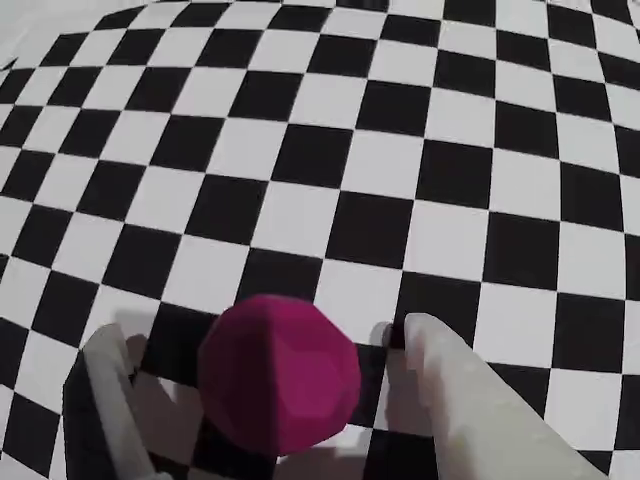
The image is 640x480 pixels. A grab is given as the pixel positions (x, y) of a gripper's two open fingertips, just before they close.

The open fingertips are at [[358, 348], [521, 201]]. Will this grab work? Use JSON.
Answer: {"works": false, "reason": "finger_hits_object"}

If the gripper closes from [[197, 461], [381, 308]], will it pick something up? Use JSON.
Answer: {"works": true}

